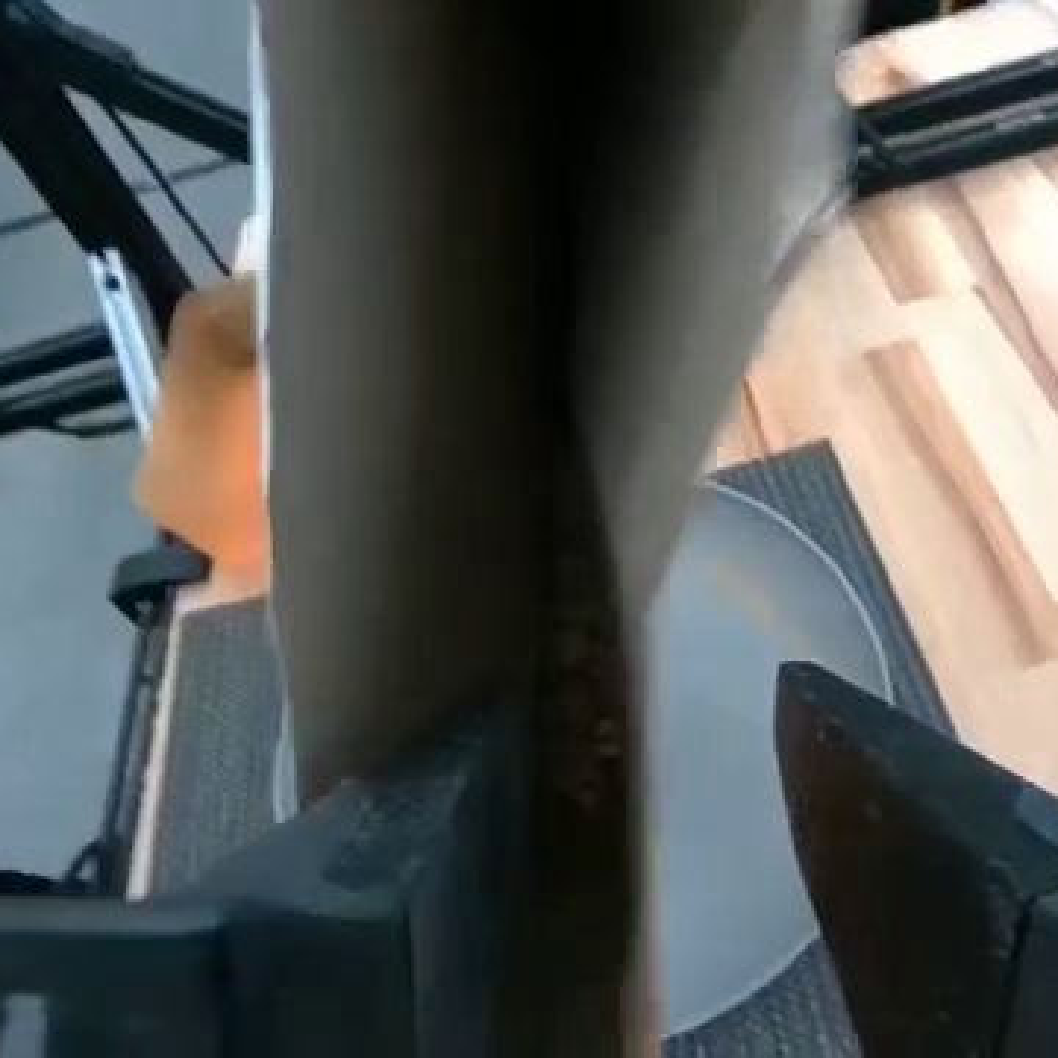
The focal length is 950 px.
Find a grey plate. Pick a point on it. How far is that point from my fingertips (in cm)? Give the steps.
Where the fingertips would meet: at (660, 696), depth: about 10.9 cm
Grey plate: at (756, 606), depth: about 43.7 cm
Forward = object depth - fingertip depth = 43.7 - 10.9 = 32.8 cm
Right of the fingertips: about 7.6 cm
Down from the fingertips: about 1.5 cm
Distance = sqrt(forward^2 + right^2 + down^2) = sqrt(32.8^2 + 7.6^2 + 1.5^2) = 33.7 cm
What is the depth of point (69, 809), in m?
1.473
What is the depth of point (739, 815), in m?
0.382
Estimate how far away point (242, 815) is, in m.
0.437
